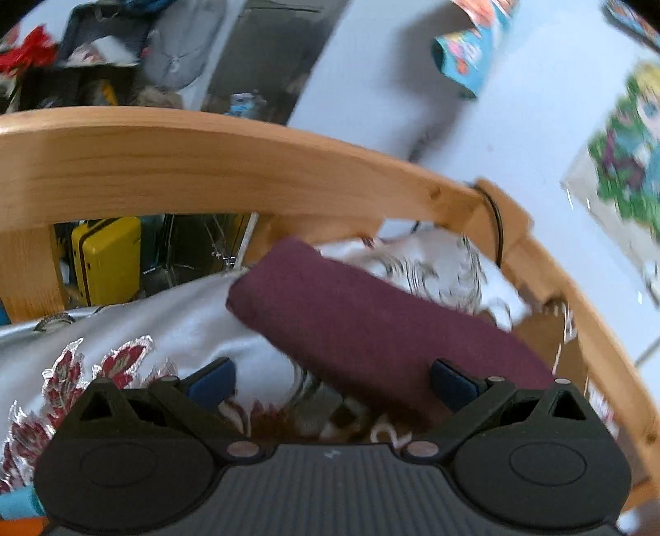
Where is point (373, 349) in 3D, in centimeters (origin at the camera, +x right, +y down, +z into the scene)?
(2.2, 3.2, 16.0)

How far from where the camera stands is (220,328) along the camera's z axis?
158mm

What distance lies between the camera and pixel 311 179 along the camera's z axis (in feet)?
0.617

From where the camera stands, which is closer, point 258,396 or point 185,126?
point 185,126

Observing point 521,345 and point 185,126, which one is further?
point 521,345

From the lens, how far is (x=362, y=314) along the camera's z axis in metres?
0.176

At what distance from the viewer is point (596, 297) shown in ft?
1.094

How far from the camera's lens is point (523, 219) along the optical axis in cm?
35.0

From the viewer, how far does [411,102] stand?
0.500m

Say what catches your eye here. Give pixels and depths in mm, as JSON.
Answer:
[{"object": "yellow case", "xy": [108, 255], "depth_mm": 979}]

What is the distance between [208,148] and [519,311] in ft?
0.854

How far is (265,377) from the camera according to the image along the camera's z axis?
0.147 metres

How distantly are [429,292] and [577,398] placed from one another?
17.0 cm

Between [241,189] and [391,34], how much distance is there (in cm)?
61.5

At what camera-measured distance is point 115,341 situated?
0.132m

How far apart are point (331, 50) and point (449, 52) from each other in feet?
1.592

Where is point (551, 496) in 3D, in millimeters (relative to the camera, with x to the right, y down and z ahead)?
(40, 39, 36)

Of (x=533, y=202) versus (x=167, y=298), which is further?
(x=533, y=202)
